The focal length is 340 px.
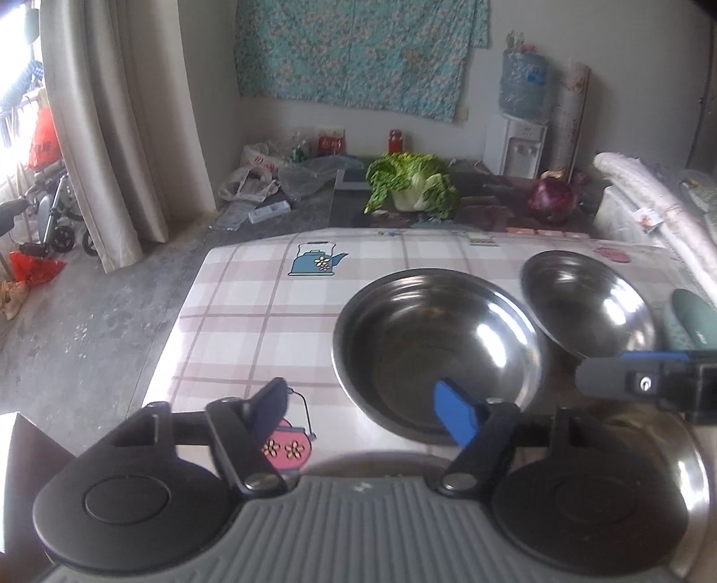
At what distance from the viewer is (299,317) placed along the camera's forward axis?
326mm

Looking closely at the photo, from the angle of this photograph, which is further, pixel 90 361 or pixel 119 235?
pixel 119 235

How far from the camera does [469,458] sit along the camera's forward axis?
0.238 ft

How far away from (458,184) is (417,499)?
0.69 m

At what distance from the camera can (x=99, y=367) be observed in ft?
2.75

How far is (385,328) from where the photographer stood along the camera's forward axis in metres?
0.28

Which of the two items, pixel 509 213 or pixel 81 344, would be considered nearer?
pixel 509 213

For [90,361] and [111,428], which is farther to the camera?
[90,361]

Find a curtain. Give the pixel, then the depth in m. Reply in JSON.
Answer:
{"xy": [130, 126], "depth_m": 0.935}

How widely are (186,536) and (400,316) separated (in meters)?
0.25

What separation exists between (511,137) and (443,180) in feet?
4.59

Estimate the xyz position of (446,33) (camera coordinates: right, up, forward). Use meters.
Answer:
(0.452, 1.458, 1.304)

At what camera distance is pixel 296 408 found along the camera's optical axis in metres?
0.26

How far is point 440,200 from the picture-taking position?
1.665ft

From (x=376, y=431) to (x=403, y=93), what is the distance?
1853mm

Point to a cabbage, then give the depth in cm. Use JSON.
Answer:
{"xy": [410, 186], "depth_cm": 51.5}

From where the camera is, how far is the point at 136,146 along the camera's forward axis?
3.293ft

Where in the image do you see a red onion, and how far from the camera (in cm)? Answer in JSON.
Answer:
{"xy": [553, 199], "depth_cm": 50.4}

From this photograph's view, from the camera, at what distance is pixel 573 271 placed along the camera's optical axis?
0.32m

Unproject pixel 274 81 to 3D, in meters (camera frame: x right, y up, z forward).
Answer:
(-0.478, 1.230, 1.486)
